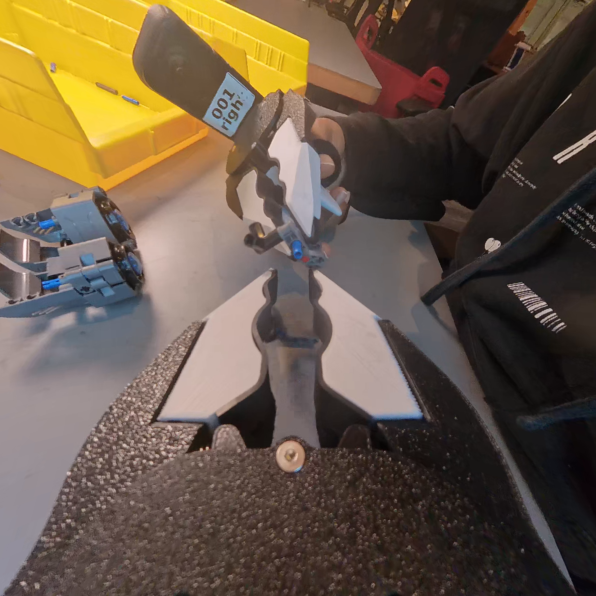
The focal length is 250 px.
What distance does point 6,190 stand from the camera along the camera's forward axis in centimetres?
21.2

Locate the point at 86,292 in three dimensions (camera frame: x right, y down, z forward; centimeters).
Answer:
(-12.7, -0.3, 15.0)

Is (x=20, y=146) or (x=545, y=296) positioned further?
(x=20, y=146)

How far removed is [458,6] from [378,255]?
47.92 inches

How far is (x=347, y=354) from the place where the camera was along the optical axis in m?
0.08

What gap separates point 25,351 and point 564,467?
33.6cm

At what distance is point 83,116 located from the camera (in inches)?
11.77

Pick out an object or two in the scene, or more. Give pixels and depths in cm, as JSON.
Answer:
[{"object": "yellow bin", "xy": [97, 106], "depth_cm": 31.9}, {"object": "grey bench", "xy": [180, 225], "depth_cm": 24.1}, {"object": "small brick assembly", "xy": [298, 253], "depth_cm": 13.2}, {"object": "grey brick model", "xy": [90, 251], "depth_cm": 14.7}]

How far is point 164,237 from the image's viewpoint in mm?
227

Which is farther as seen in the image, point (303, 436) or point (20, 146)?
point (20, 146)

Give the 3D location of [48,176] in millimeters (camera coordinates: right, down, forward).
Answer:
(-231, -112, 232)

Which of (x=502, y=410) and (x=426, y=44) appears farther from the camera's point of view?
(x=426, y=44)

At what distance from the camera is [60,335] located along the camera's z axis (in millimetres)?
159

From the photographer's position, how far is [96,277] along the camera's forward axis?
0.15 metres

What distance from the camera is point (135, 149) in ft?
0.75

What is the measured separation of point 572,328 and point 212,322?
211 mm

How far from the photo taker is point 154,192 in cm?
25.9

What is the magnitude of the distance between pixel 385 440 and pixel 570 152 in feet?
0.84
